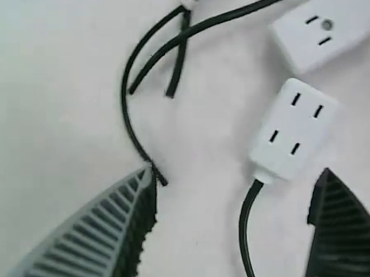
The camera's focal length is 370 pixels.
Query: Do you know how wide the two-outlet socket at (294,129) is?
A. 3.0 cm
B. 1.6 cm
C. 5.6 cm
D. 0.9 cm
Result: A. 3.0 cm
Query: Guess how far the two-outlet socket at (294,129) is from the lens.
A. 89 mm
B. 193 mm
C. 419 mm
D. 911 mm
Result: B. 193 mm
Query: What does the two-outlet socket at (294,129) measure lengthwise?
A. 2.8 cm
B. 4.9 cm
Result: B. 4.9 cm
